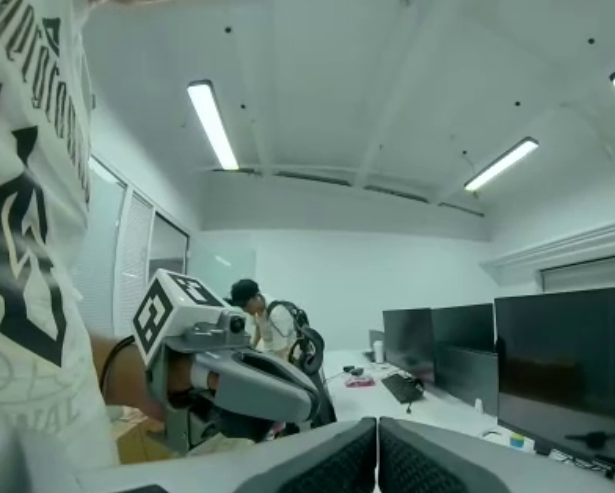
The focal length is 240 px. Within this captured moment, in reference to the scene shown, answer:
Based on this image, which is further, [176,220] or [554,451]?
[176,220]

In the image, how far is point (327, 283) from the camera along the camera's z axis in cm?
342.6

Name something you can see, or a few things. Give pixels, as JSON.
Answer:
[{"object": "person", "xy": [251, 313]}]

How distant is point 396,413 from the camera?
0.780 meters

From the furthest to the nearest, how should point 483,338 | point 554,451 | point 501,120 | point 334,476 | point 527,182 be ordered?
point 527,182 → point 501,120 → point 483,338 → point 554,451 → point 334,476

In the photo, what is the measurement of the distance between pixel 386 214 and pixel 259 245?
2119mm

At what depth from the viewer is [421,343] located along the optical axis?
37.84 inches

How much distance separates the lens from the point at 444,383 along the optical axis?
90.9cm

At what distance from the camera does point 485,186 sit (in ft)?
11.657

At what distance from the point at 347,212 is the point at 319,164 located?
2.952 feet

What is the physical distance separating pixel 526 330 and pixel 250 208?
387.3cm

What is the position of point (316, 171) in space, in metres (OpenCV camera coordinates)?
(0.116, -1.257, 4.091)

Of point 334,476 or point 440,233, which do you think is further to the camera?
point 440,233

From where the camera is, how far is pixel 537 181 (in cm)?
268.0

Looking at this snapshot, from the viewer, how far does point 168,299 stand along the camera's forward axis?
20.2 centimetres

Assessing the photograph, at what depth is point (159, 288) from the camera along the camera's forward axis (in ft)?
0.706

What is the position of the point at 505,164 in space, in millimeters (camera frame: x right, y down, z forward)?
(2152, -1090, 2101)

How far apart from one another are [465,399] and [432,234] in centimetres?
355.1
